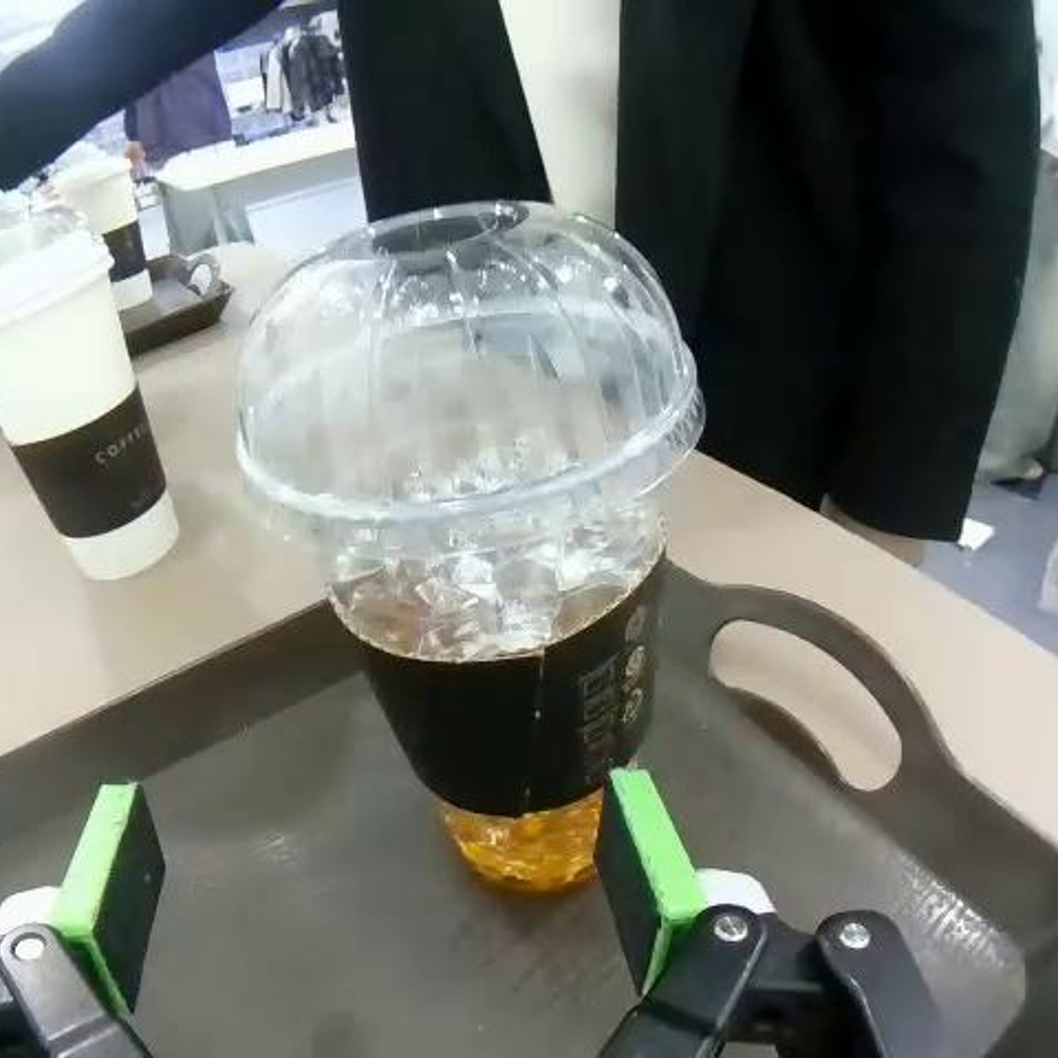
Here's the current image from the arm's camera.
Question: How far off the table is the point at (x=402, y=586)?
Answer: 13.1 cm

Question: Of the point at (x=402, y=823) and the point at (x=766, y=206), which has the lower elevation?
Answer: the point at (x=402, y=823)

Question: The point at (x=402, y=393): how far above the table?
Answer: 16.6 cm

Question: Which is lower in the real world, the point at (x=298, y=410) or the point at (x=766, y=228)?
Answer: the point at (x=766, y=228)

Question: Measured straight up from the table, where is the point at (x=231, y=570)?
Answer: 0.0 cm

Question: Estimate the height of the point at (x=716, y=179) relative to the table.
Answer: 13.0 cm

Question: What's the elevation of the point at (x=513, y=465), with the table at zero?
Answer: 15.4 cm

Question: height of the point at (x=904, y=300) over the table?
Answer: 6.7 cm

